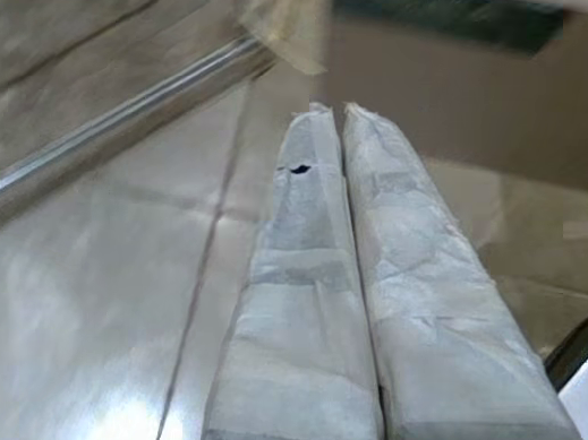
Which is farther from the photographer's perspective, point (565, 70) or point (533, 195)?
point (533, 195)

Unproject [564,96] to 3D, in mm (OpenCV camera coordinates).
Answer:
(134, -62, 365)

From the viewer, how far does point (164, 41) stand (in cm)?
75.1

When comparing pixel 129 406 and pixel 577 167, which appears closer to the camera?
pixel 577 167

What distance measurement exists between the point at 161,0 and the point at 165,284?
0.980ft

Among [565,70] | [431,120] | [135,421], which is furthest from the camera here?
[135,421]

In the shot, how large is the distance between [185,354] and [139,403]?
6.1 centimetres

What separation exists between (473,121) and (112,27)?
1.530 feet

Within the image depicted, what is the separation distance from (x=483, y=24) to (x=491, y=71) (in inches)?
1.96

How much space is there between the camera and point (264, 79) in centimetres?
76.7

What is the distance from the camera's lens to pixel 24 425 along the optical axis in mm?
701

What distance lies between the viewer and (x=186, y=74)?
2.395 feet

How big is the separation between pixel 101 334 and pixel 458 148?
408 millimetres

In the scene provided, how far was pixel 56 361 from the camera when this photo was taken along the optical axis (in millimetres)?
712

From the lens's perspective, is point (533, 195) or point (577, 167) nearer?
point (577, 167)

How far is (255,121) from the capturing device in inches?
29.83

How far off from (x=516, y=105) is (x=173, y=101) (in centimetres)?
42.2

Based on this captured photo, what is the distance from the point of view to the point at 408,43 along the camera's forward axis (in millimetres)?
340

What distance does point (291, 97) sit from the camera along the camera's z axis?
2.499ft

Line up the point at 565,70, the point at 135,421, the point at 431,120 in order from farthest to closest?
1. the point at 135,421
2. the point at 431,120
3. the point at 565,70

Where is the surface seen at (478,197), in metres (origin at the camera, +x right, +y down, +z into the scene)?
(0.184, -0.023, 0.742)

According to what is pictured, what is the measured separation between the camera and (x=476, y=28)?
1.025 feet

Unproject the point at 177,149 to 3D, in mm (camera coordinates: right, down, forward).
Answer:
(-120, -73, 752)
